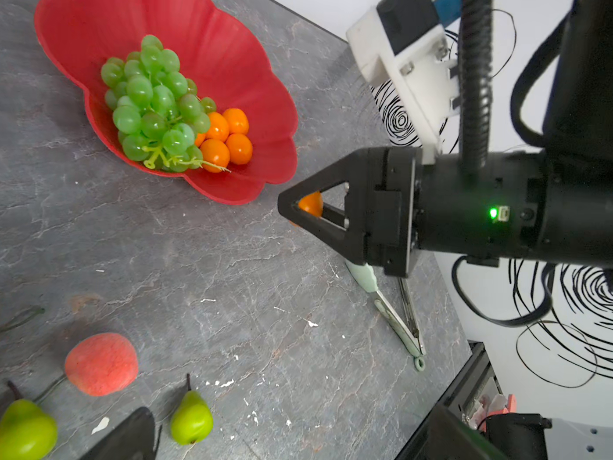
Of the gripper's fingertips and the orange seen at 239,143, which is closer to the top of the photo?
The orange seen at 239,143 is closer to the top edge than the gripper's fingertips.
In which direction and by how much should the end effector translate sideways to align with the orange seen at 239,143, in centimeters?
It comes to 6 cm left.
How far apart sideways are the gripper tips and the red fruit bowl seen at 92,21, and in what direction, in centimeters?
For the red fruit bowl seen at 92,21: 18 cm left.
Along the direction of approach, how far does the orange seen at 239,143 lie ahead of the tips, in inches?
11 in ahead.
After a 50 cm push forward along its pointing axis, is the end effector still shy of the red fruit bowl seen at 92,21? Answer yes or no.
no
